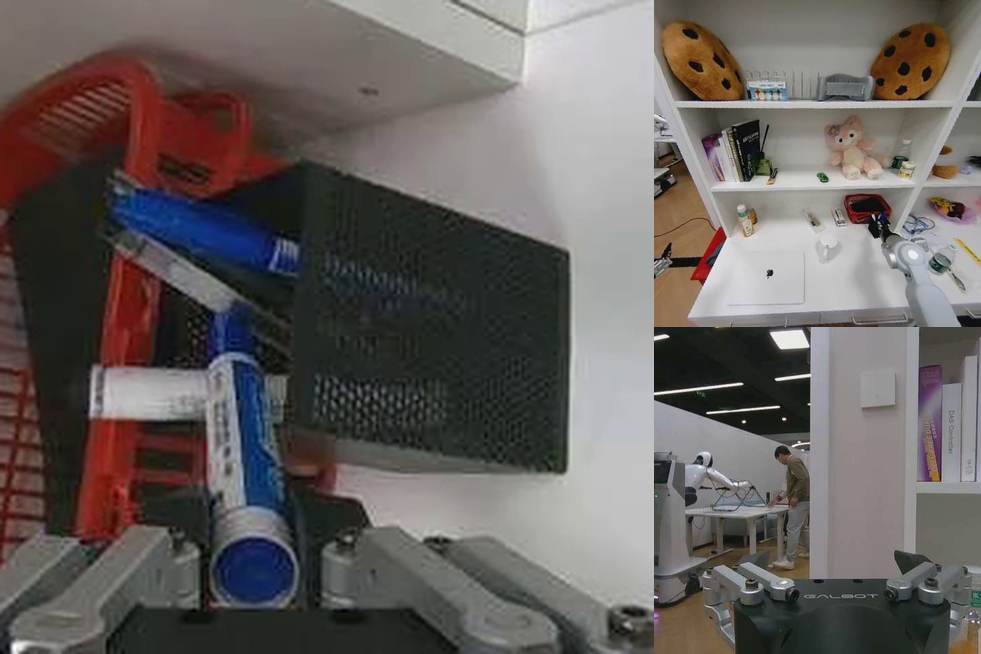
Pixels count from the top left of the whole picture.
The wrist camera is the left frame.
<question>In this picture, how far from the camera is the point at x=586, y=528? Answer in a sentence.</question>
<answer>Relative to the camera, the point at x=586, y=528 sits at a depth of 319 mm.</answer>
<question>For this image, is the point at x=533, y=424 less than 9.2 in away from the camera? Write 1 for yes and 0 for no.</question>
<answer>0</answer>
